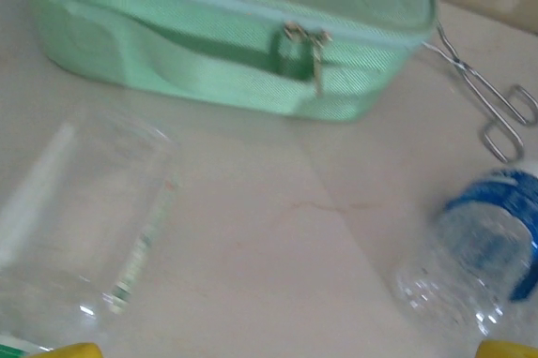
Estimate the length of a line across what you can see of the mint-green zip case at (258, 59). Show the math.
Actual size ≈ 23.0 cm
Endpoints: (53, 59), (406, 59)
Size in pixels = 406 − 53 = 353 px
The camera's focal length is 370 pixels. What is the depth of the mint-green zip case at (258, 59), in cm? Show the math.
Distance from the camera = focal length × actual size ÷ size in pixels = 370 × 23.0 ÷ 353 = 24.1 cm
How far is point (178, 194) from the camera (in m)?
0.234
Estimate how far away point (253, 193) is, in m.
0.250
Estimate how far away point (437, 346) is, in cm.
24.7
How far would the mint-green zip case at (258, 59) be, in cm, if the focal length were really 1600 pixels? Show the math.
Distance from the camera = focal length × actual size ÷ size in pixels = 1600 × 23.0 ÷ 353 = 104.2 cm
